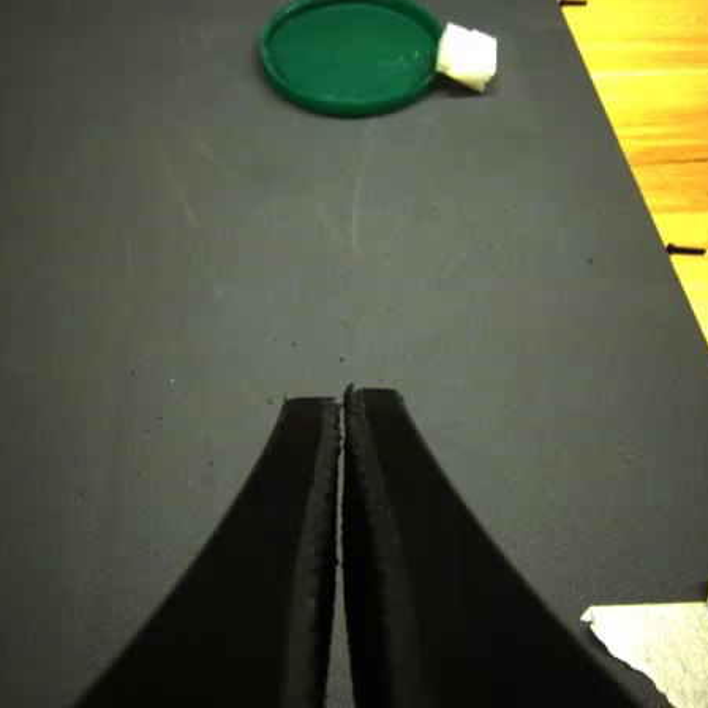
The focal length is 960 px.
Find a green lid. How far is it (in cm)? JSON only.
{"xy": [348, 51], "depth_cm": 38.4}
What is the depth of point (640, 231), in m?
0.326
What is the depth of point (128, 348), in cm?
29.6
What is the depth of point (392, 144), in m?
0.351
